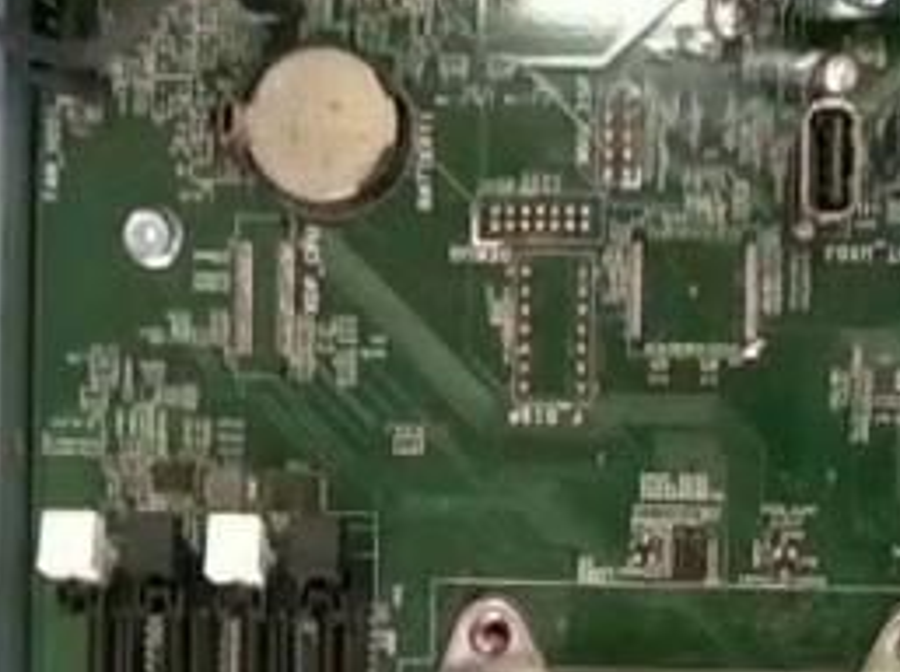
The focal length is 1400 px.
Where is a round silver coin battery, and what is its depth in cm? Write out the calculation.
Pixel: (320, 120)
Edge pixels: (266, 70), (377, 181)
Span in the image = √((377 - 266)² + (181 - 70)²) = 157 px
True span ≈ 2.1 cm
Distance = focal length × true span / span in the image = 1400 × 2.1 / 157 = 18.7 cm
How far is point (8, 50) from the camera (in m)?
0.18
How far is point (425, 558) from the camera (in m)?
0.18
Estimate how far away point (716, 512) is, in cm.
18.3
